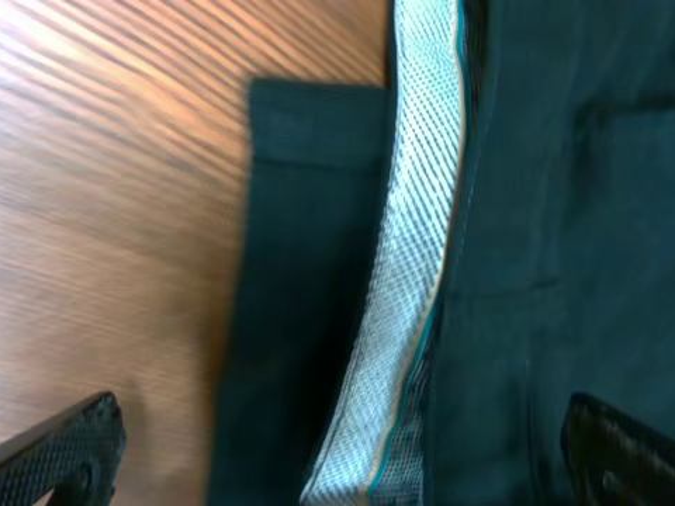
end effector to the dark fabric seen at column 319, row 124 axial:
52 mm
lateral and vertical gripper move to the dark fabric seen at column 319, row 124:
left by 6 mm, up by 50 mm
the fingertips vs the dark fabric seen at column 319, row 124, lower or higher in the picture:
lower
